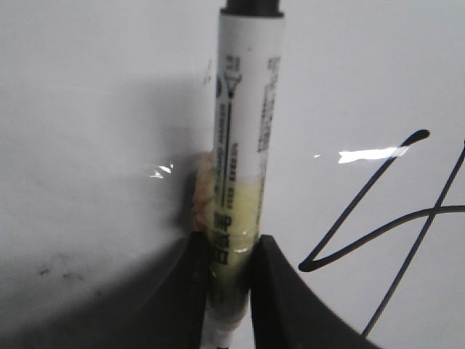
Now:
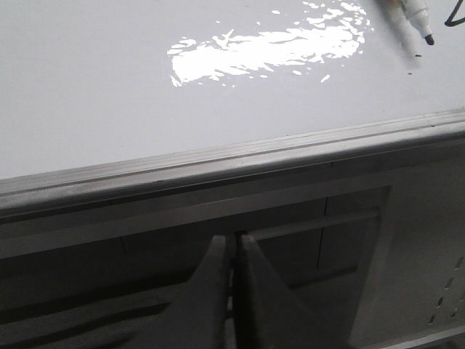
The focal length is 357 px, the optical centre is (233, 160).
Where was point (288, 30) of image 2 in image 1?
out of view
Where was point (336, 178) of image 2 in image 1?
out of view
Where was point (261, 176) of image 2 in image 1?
out of view
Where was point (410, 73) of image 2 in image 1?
out of view
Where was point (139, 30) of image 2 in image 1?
out of view
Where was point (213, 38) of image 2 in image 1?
out of view
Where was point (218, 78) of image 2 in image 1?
out of view
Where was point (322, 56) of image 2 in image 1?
out of view
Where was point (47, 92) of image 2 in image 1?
out of view
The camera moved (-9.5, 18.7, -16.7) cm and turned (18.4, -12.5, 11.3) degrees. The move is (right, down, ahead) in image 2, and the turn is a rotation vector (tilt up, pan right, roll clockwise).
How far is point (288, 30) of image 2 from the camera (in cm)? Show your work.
Match in image 1: out of view, so can't triangulate
Depth by eye ≈ 26.7 cm
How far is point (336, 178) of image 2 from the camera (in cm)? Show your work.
Match in image 1: out of view, so can't triangulate
Depth by eye ≈ 28.6 cm
